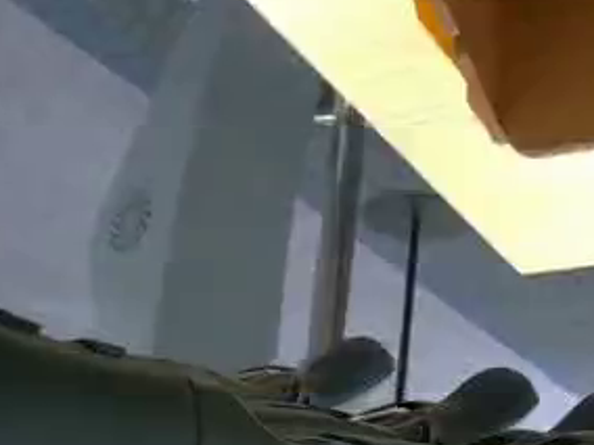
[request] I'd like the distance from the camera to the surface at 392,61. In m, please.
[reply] 0.433 m
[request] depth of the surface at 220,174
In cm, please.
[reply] 124.3 cm
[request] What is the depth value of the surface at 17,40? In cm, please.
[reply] 178.0 cm
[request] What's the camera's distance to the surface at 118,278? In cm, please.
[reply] 124.1 cm
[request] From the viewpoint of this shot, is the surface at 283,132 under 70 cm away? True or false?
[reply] False
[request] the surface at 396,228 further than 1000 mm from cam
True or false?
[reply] True
